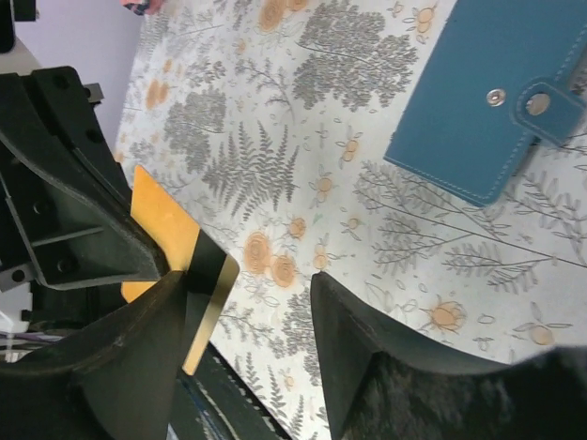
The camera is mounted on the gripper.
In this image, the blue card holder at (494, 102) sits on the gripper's right.
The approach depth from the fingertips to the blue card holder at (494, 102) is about 102 millimetres.
